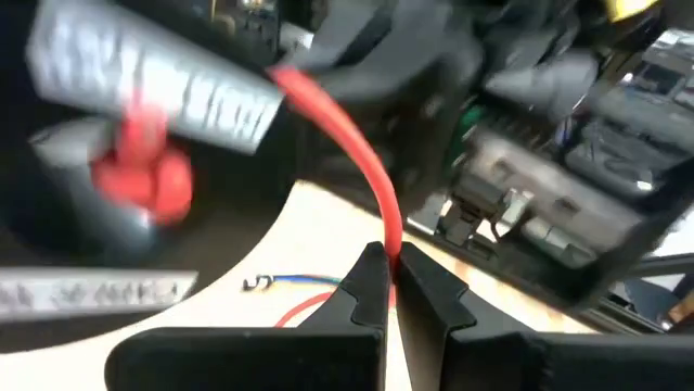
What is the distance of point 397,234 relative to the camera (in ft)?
0.315

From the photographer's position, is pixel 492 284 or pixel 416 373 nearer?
pixel 416 373

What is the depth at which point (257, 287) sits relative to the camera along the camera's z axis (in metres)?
0.397

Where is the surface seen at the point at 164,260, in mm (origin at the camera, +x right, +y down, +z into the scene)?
(-31, 10, 59)

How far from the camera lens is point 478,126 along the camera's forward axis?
0.113 m

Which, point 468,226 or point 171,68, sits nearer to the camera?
point 171,68

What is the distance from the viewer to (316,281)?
45.1cm

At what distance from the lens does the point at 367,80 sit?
10.1cm

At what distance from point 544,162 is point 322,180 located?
0.067 m

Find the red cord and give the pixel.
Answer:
[347,141]

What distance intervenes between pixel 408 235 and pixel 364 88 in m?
0.526

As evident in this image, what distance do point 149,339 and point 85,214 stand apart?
2.3cm

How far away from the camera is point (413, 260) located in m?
0.089

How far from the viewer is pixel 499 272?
1.922 ft

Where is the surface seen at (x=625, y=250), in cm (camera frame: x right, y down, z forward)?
(7.3, 1.4, 9.2)

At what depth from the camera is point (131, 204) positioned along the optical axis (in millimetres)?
50

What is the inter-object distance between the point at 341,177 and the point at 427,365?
0.063m

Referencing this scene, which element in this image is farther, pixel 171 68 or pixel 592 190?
pixel 592 190
